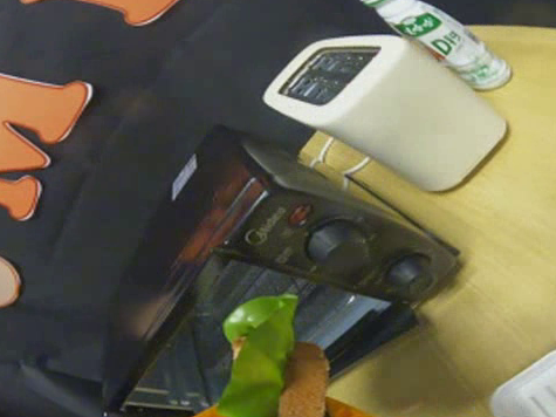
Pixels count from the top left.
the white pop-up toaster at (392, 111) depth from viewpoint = 28.2 cm.
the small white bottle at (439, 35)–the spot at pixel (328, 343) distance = 36.5 cm.
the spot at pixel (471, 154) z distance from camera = 31.3 cm.
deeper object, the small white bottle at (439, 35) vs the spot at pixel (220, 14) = The spot at pixel (220, 14).
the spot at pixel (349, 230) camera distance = 23.0 cm.
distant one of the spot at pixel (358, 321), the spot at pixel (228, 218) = The spot at pixel (358, 321).
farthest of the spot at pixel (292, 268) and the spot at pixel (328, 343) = The spot at pixel (328, 343).
